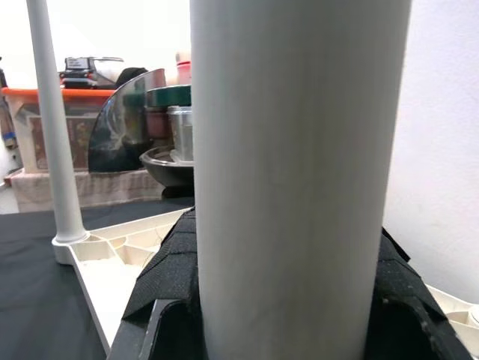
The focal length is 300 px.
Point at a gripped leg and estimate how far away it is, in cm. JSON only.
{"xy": [299, 173], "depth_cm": 5.5}
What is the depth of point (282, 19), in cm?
4.9
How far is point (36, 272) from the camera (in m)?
0.48
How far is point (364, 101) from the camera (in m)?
0.05
